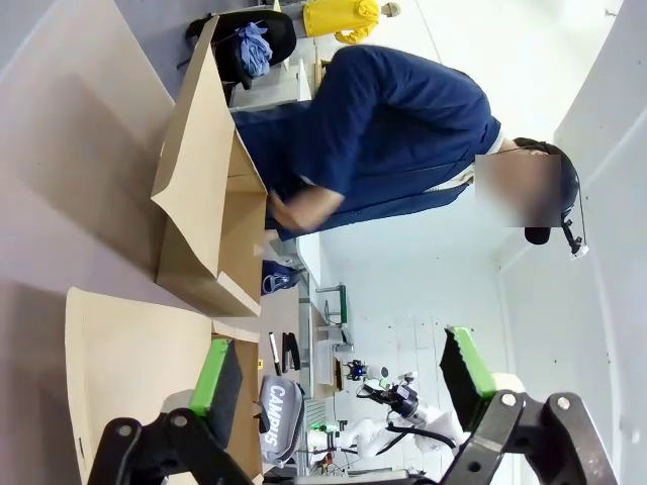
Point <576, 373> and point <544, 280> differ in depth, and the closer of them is point <576, 373>.
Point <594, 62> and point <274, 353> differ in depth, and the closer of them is point <274, 353>.
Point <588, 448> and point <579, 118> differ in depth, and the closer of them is point <588, 448>.
